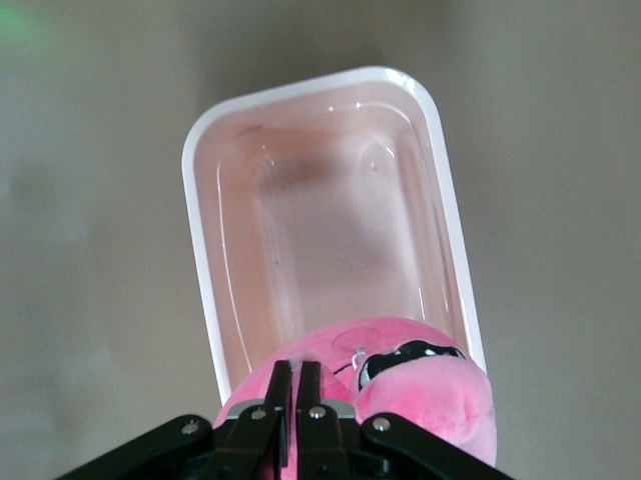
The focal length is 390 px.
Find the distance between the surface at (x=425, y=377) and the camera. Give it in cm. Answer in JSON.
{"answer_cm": 14.8}
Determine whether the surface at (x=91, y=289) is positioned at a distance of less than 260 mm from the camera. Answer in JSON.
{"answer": false}
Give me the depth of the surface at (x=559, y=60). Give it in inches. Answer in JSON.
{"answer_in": 17.4}
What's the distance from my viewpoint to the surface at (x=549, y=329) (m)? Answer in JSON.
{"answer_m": 0.449}
